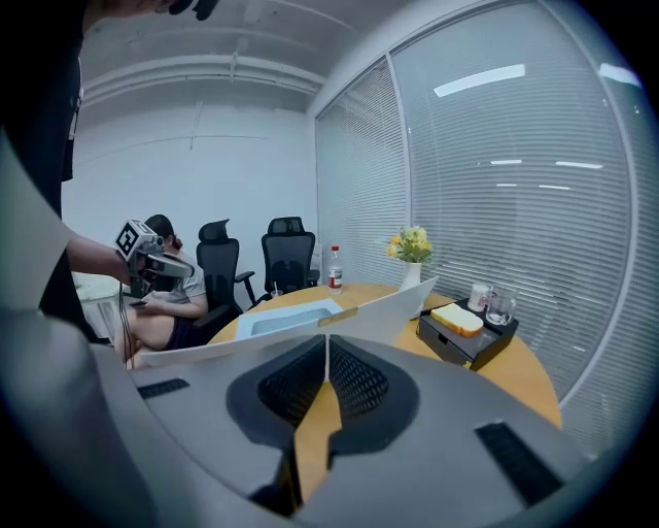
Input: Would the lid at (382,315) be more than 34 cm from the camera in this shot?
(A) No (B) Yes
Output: A
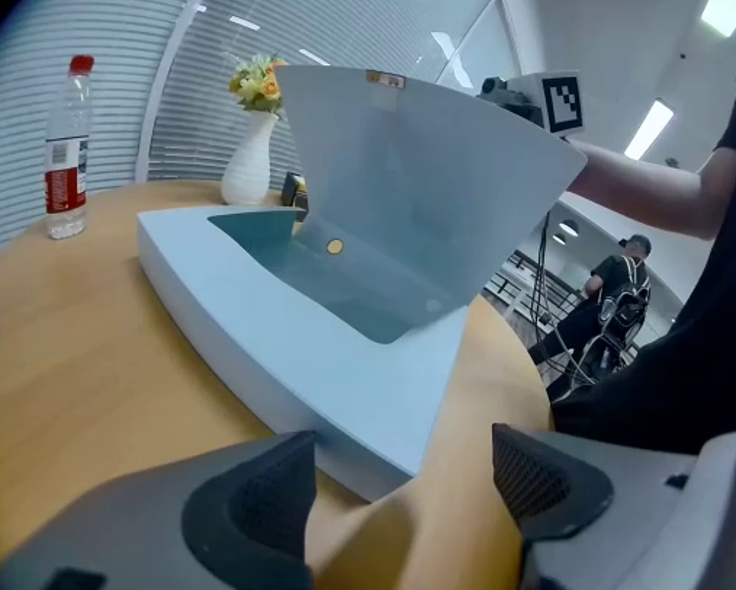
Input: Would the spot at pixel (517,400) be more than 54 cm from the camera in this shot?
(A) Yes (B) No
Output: B
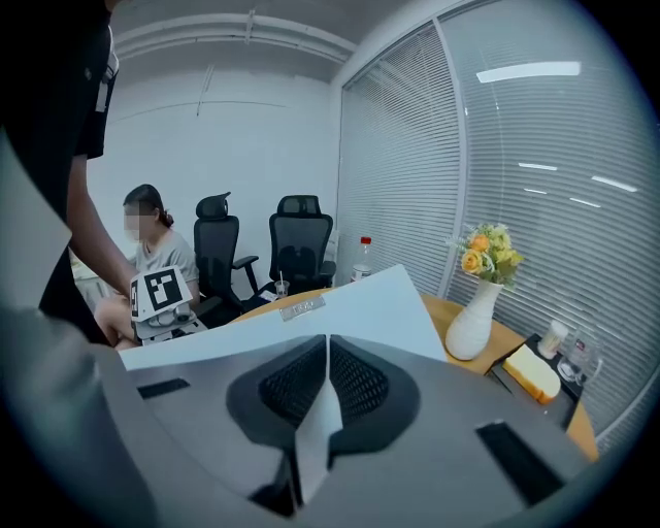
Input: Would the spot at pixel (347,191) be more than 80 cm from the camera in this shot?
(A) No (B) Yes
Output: B
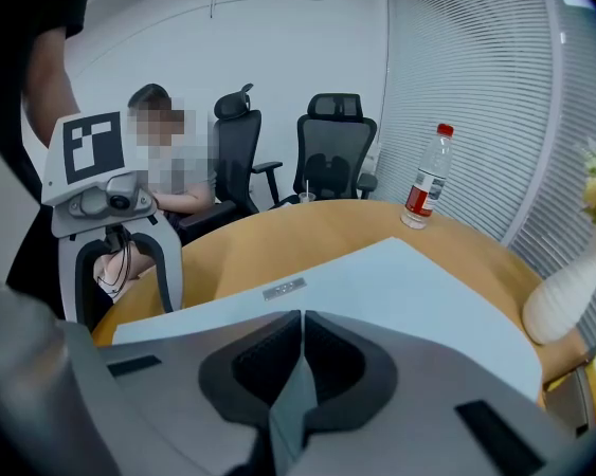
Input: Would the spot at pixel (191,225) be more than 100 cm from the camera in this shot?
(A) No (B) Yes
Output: A
